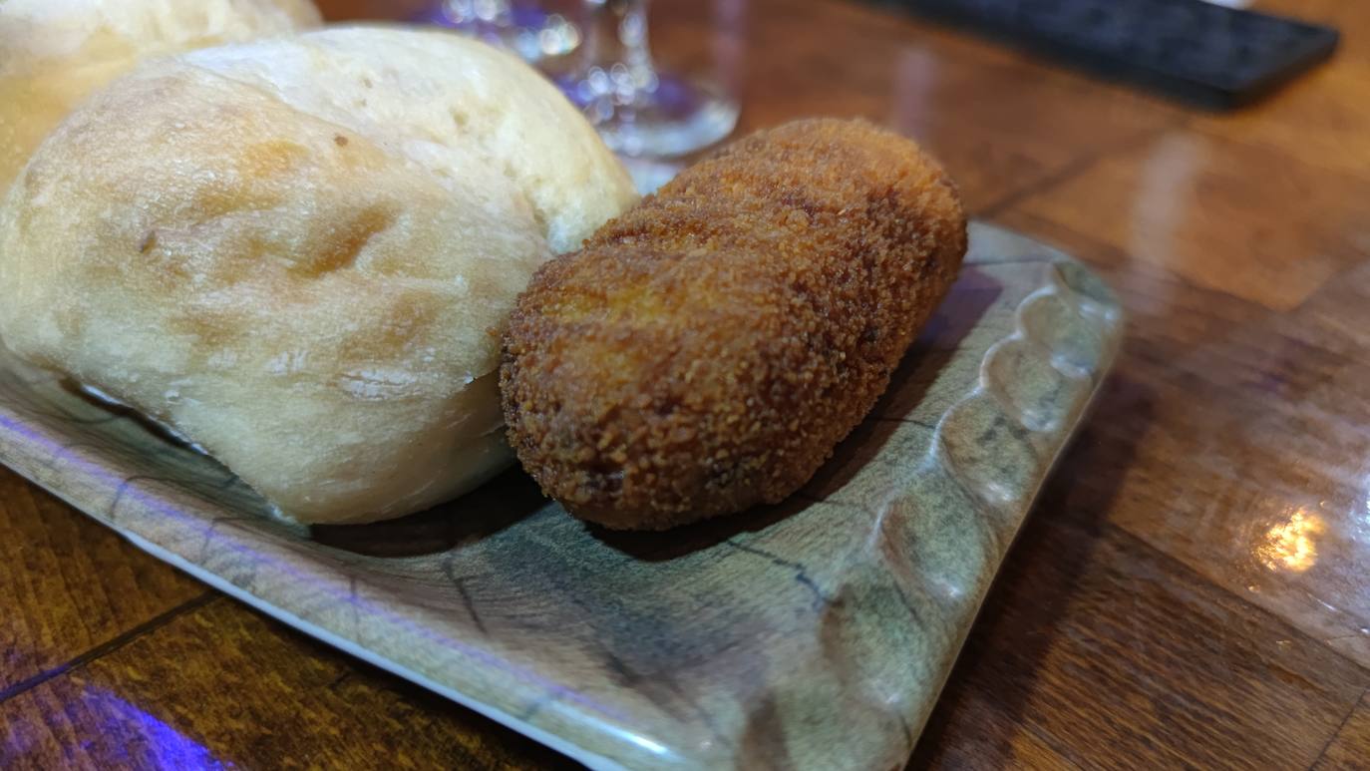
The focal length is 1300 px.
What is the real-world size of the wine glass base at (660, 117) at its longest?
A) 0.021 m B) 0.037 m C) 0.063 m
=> C
